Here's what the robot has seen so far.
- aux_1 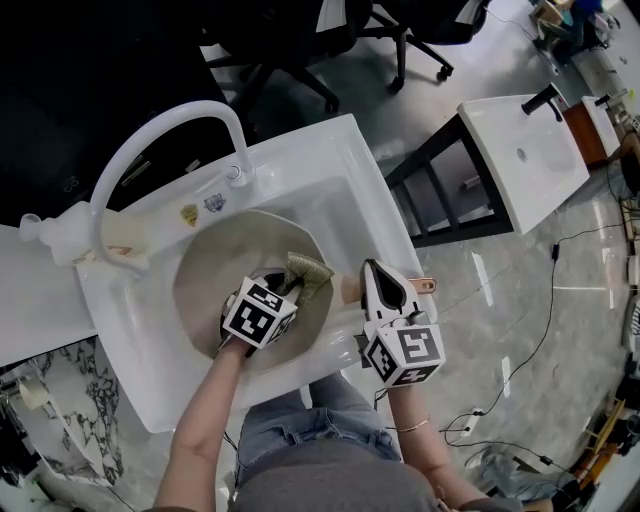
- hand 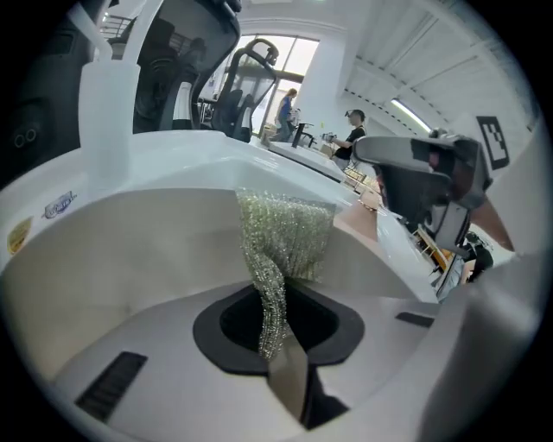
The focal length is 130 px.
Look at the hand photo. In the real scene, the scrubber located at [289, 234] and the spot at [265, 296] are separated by 2 in, point to point.
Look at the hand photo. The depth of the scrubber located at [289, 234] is 4 in.
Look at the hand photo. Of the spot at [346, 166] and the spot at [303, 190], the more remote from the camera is the spot at [346, 166].
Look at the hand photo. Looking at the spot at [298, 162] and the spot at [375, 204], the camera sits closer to the spot at [375, 204].
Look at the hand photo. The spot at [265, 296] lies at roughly 3 in from the camera.
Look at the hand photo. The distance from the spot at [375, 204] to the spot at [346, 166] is 74 in.
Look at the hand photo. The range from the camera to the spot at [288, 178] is 9 in.
